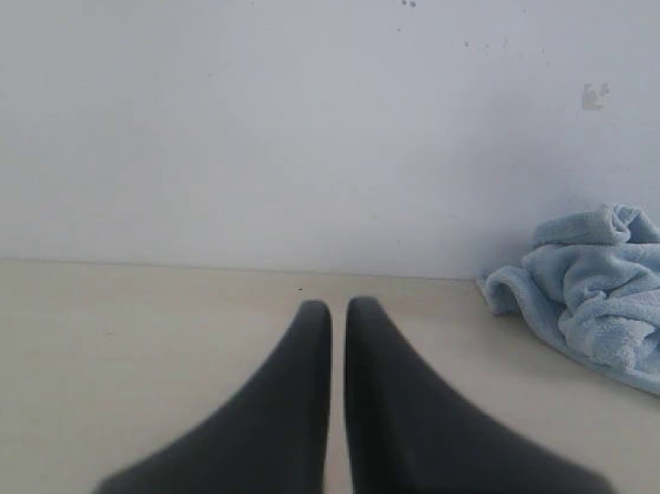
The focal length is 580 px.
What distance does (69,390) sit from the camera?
0.48 metres

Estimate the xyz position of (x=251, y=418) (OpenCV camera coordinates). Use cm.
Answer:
(-1.0, 2.1, 7.2)

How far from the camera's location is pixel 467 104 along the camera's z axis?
64.2 centimetres

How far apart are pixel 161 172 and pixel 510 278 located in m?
0.41

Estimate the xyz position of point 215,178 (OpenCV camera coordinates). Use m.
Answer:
(-0.134, -0.080, 0.672)

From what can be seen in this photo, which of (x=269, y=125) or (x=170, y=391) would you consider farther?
(x=269, y=125)

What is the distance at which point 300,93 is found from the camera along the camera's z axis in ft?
2.07

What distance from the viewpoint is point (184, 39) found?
606 millimetres

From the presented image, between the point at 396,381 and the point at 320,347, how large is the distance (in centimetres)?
1.6

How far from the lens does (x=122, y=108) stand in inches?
25.08

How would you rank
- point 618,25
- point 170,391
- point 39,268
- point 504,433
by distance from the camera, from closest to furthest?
point 504,433 < point 170,391 < point 618,25 < point 39,268

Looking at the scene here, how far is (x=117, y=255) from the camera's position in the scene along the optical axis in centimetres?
71.4

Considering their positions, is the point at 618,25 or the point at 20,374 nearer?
the point at 20,374

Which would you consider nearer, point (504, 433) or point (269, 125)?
point (504, 433)

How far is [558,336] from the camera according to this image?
0.57 m

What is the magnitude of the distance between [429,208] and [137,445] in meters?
0.42

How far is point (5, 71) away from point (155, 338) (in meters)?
0.34

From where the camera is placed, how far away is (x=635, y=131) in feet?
2.16

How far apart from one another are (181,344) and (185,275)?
0.520 ft

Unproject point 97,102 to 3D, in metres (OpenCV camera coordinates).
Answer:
(-0.255, -0.159, 0.634)

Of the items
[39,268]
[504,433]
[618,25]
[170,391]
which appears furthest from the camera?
[39,268]

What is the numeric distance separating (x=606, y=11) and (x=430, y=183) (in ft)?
0.85

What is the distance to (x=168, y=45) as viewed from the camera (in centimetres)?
60.8
